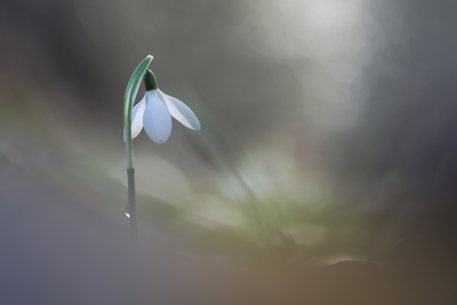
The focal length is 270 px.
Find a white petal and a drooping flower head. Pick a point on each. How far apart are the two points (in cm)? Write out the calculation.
White petal: at (156, 118), depth ≈ 10.2 cm
Drooping flower head: at (159, 113), depth ≈ 10.3 cm
Offset in the image plane ≈ 0.2 cm
Depth offset = 10.3 - 10.2 = 0.1 cm
Distance = sqrt(offset in the image plane^2 + depth offset^2) = sqrt(0.2^2 + 0.1^2) = 0.2 cm
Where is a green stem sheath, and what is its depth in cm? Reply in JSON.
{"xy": [128, 139], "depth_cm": 9.7}
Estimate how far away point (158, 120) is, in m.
0.10
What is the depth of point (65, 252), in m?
0.09
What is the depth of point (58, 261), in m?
0.09
